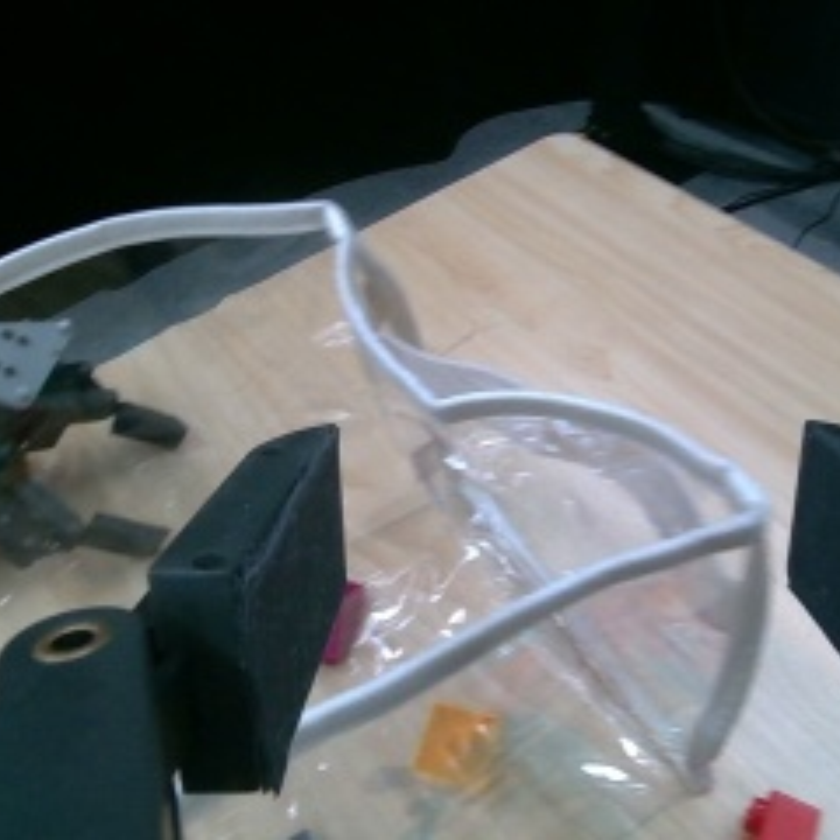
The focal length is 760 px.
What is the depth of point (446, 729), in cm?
32.5
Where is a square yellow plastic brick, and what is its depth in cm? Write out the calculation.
Location: (460, 740)
Endpoints: (423, 738), (494, 756)
Size in the image = sqrt((494 - 423)^2 + (756 - 738)^2) = 73 px
Physical size: about 3.1 cm
Depth = focal length * physical size / size in the image = 760 * 3.1 / 73 = 32.3 cm
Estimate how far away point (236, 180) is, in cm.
135.3
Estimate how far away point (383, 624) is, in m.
0.383
